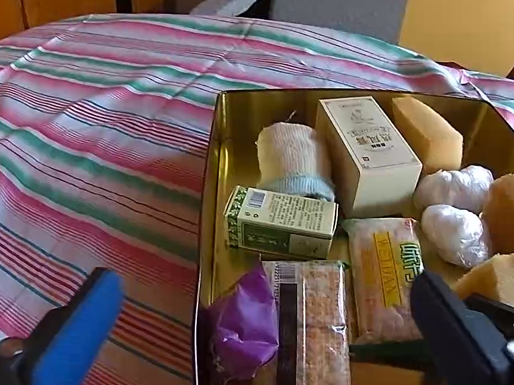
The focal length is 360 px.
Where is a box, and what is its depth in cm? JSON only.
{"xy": [377, 169], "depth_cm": 24.0}
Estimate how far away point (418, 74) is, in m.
0.452
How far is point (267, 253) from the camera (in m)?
0.241
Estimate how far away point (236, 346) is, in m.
0.147
